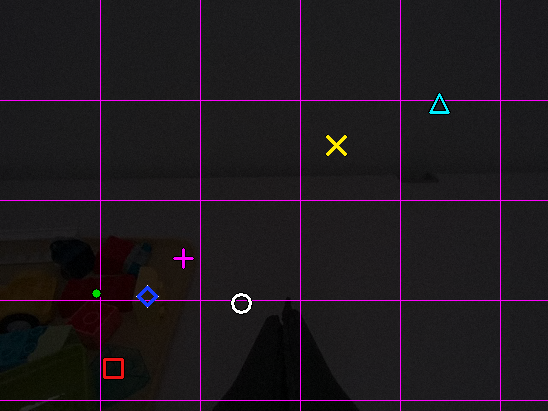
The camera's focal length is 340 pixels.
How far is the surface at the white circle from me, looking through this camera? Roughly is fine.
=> Looks like 0.34 m.
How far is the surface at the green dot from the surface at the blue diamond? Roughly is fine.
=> Looks like 0.06 m.
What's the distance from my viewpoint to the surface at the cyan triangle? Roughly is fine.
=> It's roughly 0.54 m from the lens.
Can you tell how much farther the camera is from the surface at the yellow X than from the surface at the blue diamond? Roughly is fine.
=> 0.27 m farther.
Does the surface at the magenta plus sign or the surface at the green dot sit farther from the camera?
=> Looks like the surface at the magenta plus sign.
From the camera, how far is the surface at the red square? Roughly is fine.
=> It's roughly 0.26 m from the lens.
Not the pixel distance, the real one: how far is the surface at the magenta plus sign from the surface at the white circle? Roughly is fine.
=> Roughly 0.10 m in a straight line.
